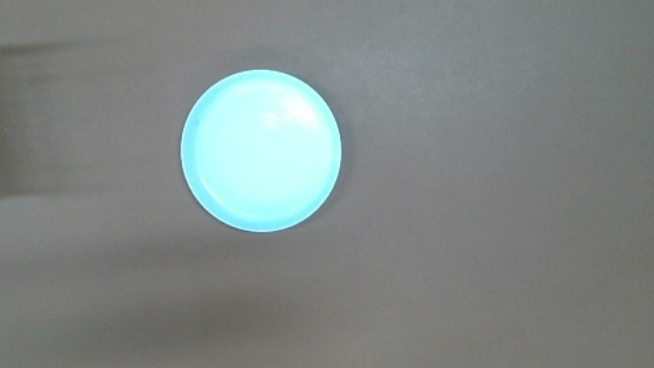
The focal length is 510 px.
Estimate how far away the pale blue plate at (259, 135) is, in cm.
58.6
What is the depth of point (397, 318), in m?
0.631
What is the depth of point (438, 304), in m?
0.627
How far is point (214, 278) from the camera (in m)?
0.627
